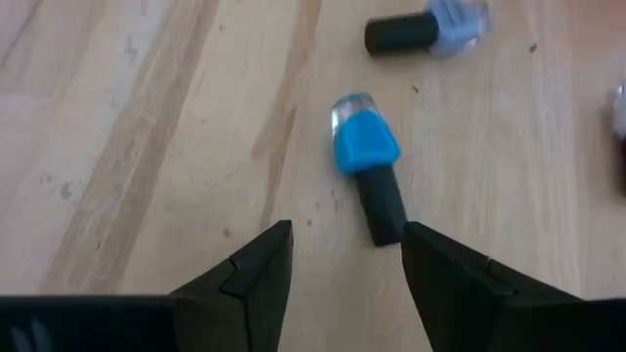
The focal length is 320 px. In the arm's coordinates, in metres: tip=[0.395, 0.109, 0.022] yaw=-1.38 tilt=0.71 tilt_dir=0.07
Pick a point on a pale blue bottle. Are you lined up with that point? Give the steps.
Pale blue bottle: pixel (430, 28)
Where the gripper would land, going straight down: (335, 239)
Gap right in the picture ≈ 0.044 m
Gap up in the picture ≈ 0.094 m
Picture right, in the arm's axes = (cos(yaw), sin(yaw)) = (cos(-1.38), sin(-1.38)) = (0.190, -0.982)
Picture up, in the arm's axes = (-sin(yaw), cos(yaw)) = (0.982, 0.190)
Move = gap right × picture right + gap up × picture up = 0.044 × (0.190, -0.982) + 0.094 × (0.982, 0.190) = (0.101, -0.025) m
Target = tip + move = (0.395, 0.109) + (0.101, -0.025) = (0.496, 0.084) m
Length of the move = √(0.101² + (-0.025)²) = 0.104 m
Lined up (within 0.02 m)? 0.104 ≥ 0.02, so no
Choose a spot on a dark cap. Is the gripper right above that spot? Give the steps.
Dark cap: pixel (381, 211)
Where the gripper would land, going straight down: (335, 239)
Gap right in the picture ≈ 0.017 m
Gap up in the picture ≈ 0.009 m
Picture right, in the arm's axes = (cos(yaw), sin(yaw)) = (cos(-1.38), sin(-1.38)) = (0.190, -0.982)
Picture up, in the arm's axes = (-sin(yaw), cos(yaw)) = (0.982, 0.190)
Move = gap right × picture right + gap up × picture up = 0.017 × (0.190, -0.982) + 0.009 × (0.982, 0.190) = (0.012, -0.015) m
Target = tip + move = (0.395, 0.109) + (0.012, -0.015) = (0.407, 0.094) m
Length of the move = √(0.012² + (-0.015)²) = 0.019 m
Lined up (within 0.02 m)? 0.019 < 0.02, so yes
